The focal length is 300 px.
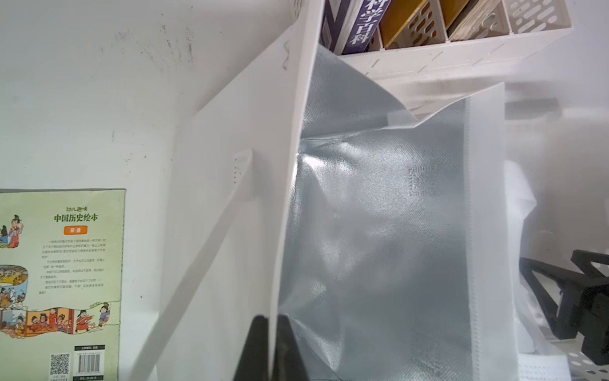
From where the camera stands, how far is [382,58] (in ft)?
1.15

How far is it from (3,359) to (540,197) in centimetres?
73.0

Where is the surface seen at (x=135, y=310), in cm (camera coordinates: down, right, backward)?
(14.2, -21.5, -37.2)

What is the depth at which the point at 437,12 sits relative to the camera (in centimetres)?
36.2

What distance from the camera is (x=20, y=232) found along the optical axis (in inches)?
13.78

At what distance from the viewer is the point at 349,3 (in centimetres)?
27.0

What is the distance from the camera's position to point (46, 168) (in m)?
0.36

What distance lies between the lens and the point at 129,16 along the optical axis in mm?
384

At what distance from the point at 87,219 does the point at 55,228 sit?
0.04 meters

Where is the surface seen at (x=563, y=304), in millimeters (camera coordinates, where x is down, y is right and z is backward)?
(100, 249, -333)

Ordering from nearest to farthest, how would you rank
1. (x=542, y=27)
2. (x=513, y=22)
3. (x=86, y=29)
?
1. (x=86, y=29)
2. (x=542, y=27)
3. (x=513, y=22)

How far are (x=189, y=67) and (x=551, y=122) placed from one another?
53.3 cm

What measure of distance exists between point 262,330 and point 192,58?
0.40 meters

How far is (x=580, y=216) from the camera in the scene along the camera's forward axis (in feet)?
1.55

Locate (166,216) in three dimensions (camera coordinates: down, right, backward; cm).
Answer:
(3.1, -18.4, -38.3)

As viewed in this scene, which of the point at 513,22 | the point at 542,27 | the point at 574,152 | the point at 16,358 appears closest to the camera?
the point at 16,358

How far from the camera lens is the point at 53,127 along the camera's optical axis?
36.3cm

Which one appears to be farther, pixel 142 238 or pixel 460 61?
pixel 460 61

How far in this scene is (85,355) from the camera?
36.0 cm

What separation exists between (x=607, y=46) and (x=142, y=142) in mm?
711

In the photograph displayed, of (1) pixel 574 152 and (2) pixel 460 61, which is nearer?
(2) pixel 460 61

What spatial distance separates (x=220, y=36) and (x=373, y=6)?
0.24 m

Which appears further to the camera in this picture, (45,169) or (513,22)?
(513,22)
